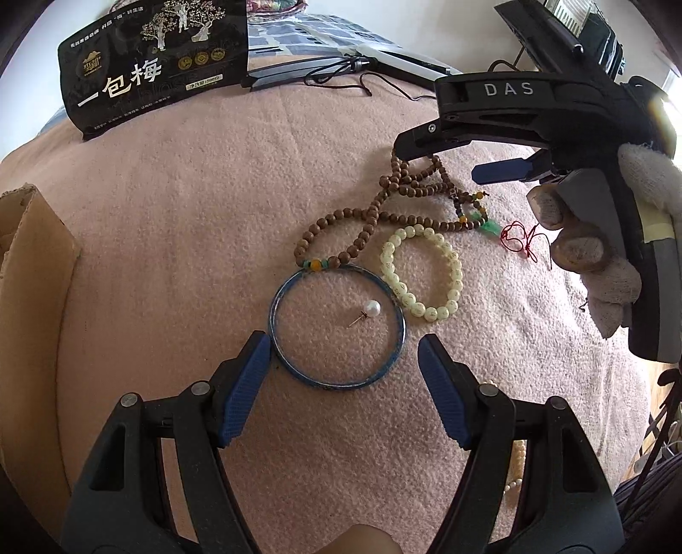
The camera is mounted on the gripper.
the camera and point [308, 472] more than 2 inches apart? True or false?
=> true
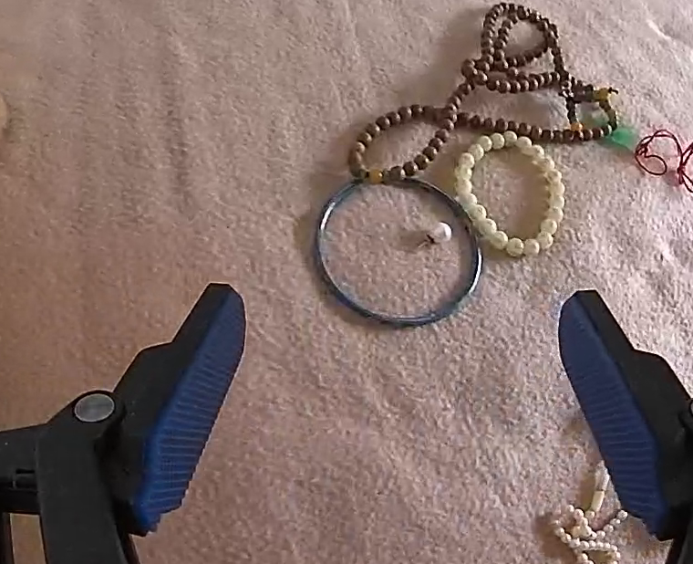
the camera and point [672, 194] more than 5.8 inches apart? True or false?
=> true
